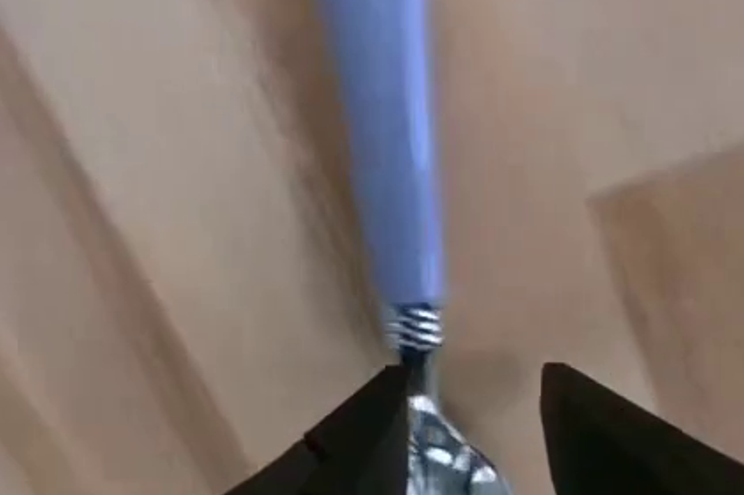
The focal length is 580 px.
For the TCP to reach the blue-purple handle at <375, 0>, what translation is needed in the TCP frame in meters?
0.018 m left, 0.067 m up and 0.005 m forward
